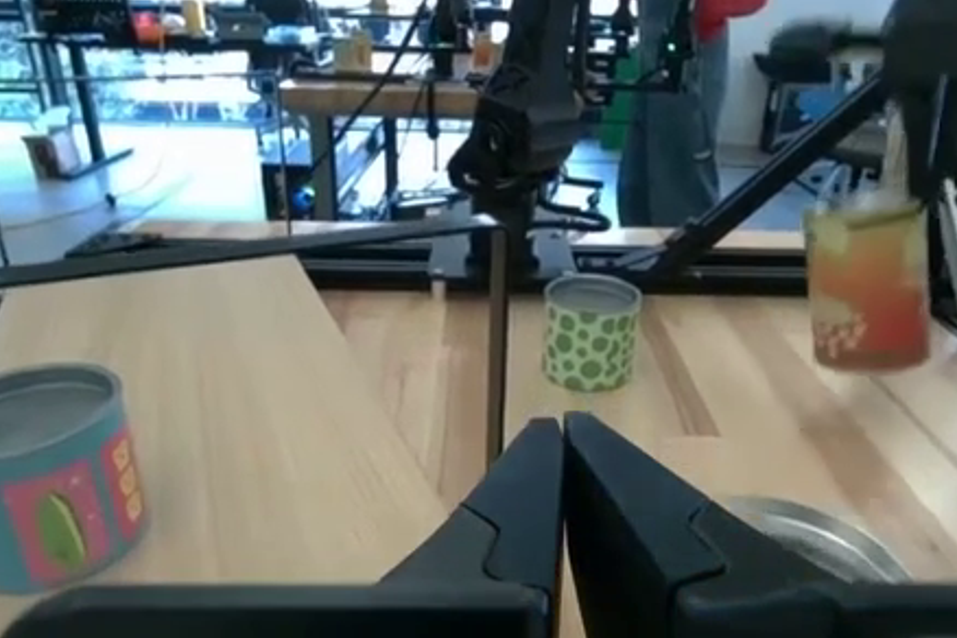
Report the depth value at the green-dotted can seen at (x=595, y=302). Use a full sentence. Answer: The depth of the green-dotted can seen at (x=595, y=302) is 46.4cm.
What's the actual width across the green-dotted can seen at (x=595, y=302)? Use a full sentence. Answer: Measured across, the green-dotted can seen at (x=595, y=302) comes to 5.6cm.
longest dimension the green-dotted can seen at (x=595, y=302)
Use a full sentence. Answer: End to end, the green-dotted can seen at (x=595, y=302) spans about 7.9cm.
